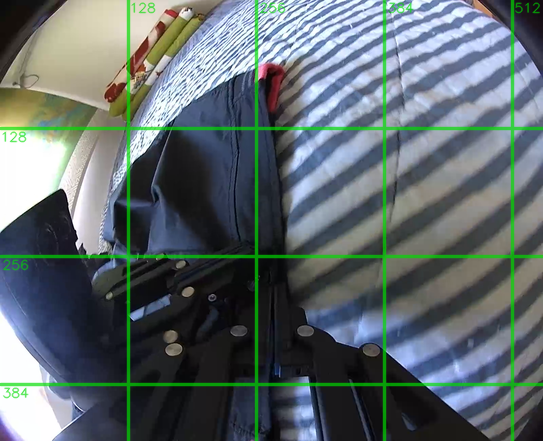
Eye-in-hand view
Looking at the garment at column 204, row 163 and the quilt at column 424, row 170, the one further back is the garment.
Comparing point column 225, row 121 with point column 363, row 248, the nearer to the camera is point column 363, row 248.
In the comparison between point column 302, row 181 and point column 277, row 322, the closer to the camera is point column 277, row 322.
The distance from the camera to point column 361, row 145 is 4 in.
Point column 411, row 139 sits 4 in from the camera.
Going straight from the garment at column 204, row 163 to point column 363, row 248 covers 7 in.
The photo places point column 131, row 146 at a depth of 25 in.
